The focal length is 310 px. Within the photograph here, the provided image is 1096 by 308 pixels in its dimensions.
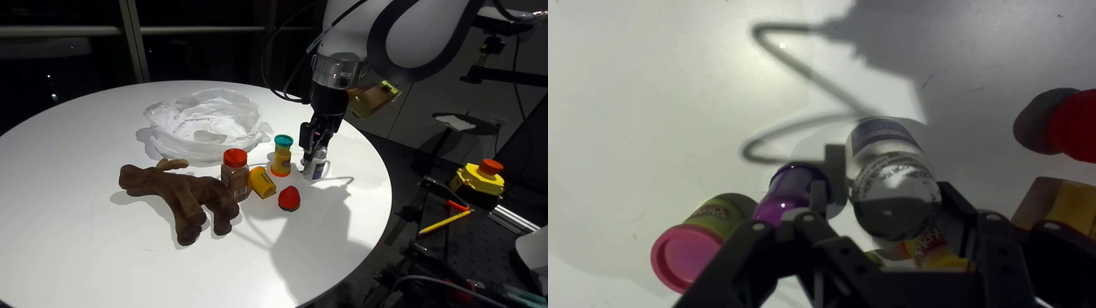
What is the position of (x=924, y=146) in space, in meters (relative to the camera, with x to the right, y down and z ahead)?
(0.070, -0.006, 0.219)

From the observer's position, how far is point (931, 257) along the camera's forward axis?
7.49 inches

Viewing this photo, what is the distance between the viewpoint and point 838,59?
20.2 cm

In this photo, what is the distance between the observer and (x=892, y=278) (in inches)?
3.53

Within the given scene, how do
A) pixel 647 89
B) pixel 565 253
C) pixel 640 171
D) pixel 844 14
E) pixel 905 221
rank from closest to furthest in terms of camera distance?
pixel 905 221 → pixel 844 14 → pixel 647 89 → pixel 640 171 → pixel 565 253

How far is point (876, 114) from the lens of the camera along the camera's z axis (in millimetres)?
213

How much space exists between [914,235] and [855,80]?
4.20 inches

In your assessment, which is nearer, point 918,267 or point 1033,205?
point 918,267

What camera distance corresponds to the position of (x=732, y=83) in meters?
0.211

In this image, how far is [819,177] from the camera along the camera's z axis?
223 mm

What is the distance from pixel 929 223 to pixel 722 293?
0.324ft

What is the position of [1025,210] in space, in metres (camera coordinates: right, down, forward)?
(0.148, 0.040, 0.230)

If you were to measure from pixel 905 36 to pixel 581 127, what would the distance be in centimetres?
23.5

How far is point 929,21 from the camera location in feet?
0.628

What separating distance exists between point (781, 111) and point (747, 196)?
0.237 ft

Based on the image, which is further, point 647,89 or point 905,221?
point 647,89

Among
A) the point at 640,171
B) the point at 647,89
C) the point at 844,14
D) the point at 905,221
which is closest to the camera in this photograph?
the point at 905,221

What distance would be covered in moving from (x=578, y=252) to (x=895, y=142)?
0.923ft

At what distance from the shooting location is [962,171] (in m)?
0.223

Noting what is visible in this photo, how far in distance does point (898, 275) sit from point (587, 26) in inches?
9.45

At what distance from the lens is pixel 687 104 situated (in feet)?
0.716

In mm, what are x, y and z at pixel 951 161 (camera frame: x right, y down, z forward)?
(90, 4, 221)

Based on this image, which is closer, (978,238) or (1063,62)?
(978,238)
